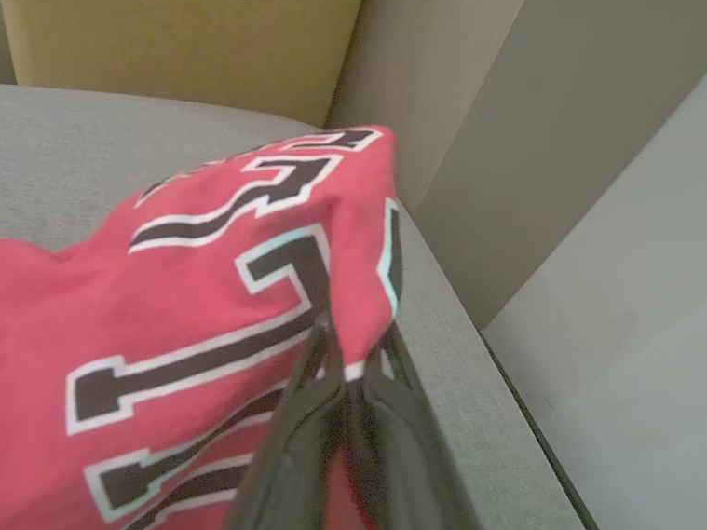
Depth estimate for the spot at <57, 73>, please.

39.7cm

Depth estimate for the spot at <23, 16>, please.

37.2cm

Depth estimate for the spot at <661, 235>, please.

43.0cm

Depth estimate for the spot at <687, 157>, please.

40.9cm

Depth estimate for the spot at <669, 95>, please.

40.1cm

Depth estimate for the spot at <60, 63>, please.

39.0cm

